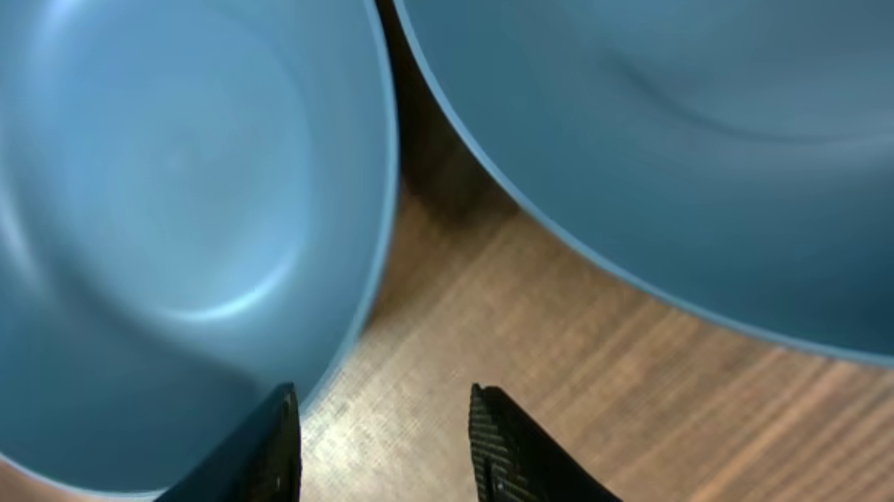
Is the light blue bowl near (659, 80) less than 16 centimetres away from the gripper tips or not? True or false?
true
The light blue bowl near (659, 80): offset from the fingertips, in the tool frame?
7.1 centimetres right; 5.1 centimetres up; 6.8 centimetres forward
